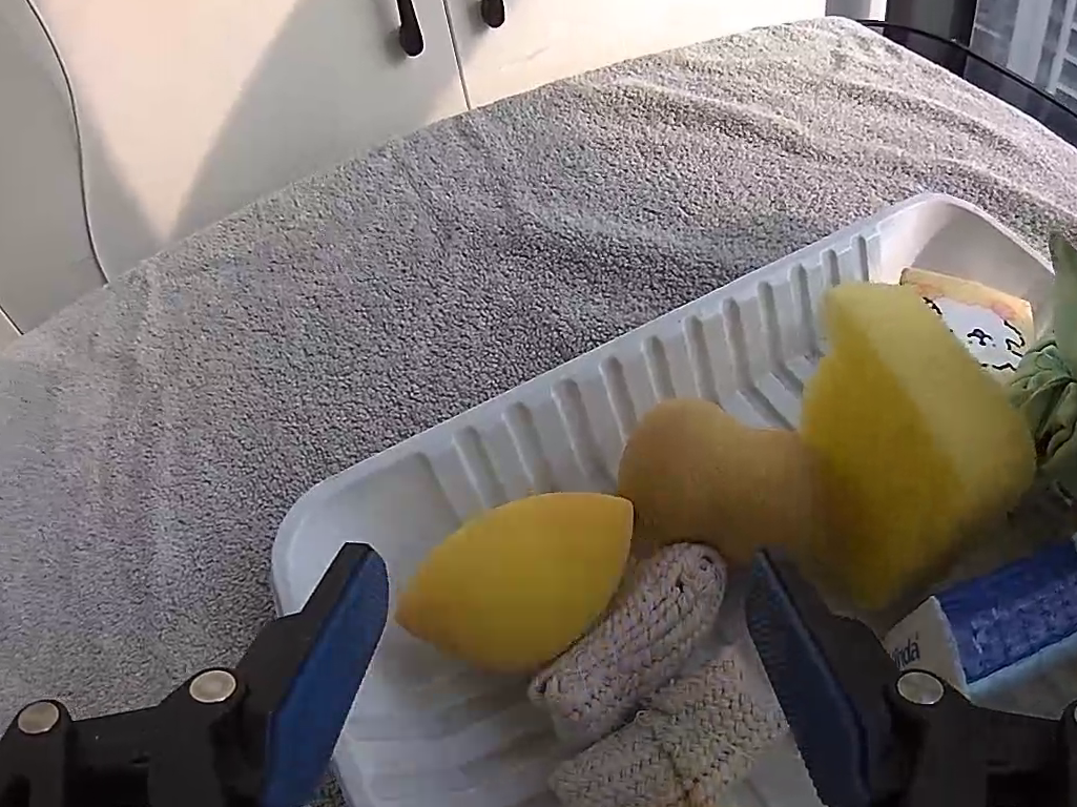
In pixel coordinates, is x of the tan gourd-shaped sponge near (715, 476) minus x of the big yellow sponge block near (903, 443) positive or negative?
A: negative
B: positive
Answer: A: negative
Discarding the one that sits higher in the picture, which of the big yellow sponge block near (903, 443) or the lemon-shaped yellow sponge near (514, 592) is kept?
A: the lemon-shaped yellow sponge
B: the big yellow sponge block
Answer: A: the lemon-shaped yellow sponge
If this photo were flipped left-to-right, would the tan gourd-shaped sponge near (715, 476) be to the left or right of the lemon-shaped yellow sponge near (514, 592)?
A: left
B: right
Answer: A: left
